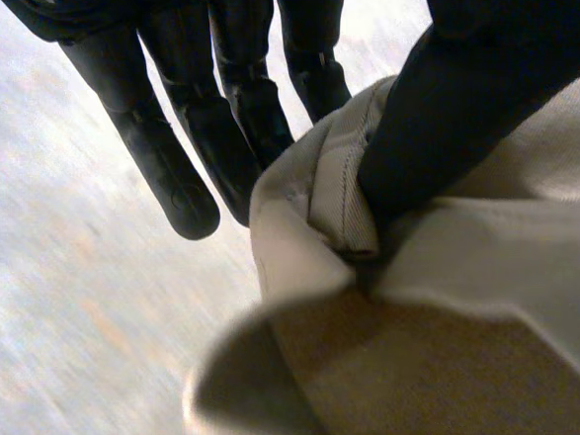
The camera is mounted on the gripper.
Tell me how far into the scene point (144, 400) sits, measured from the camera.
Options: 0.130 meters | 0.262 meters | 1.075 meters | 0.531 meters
0.531 meters
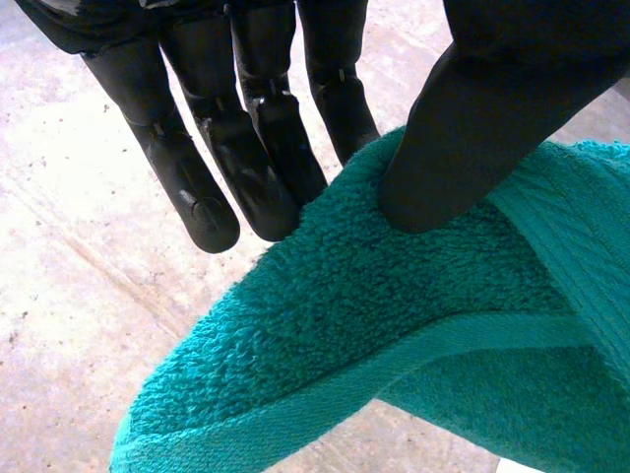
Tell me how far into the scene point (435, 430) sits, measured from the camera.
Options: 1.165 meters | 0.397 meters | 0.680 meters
0.680 meters
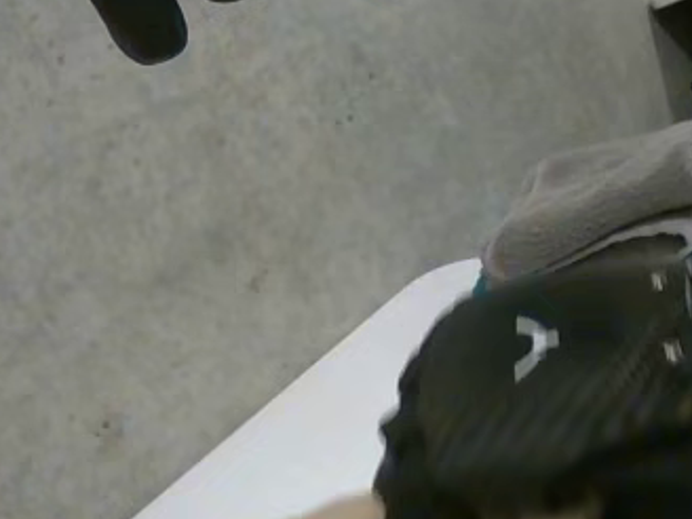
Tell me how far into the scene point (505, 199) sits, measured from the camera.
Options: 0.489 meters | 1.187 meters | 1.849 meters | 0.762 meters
1.187 meters
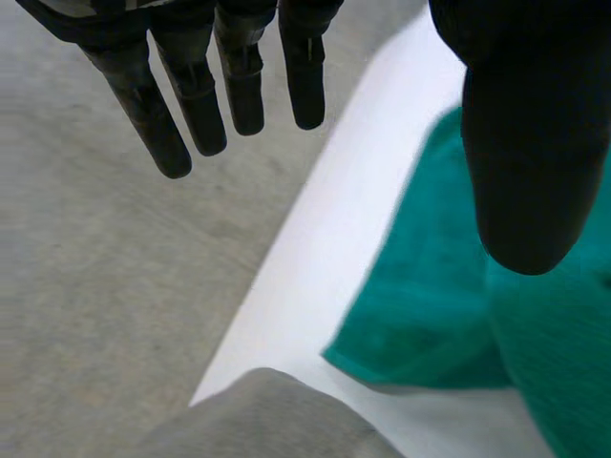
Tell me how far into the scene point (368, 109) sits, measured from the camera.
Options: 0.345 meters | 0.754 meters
0.754 meters
